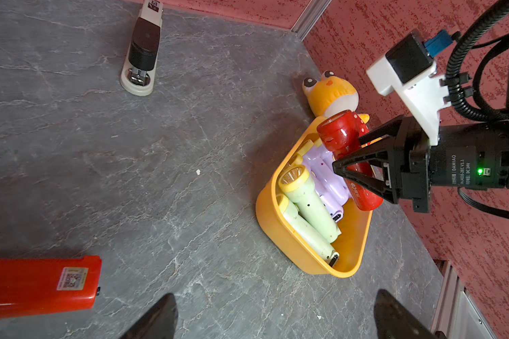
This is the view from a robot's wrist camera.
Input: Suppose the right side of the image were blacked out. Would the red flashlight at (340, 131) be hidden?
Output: Yes.
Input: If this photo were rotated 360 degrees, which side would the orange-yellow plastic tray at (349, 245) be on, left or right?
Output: Right.
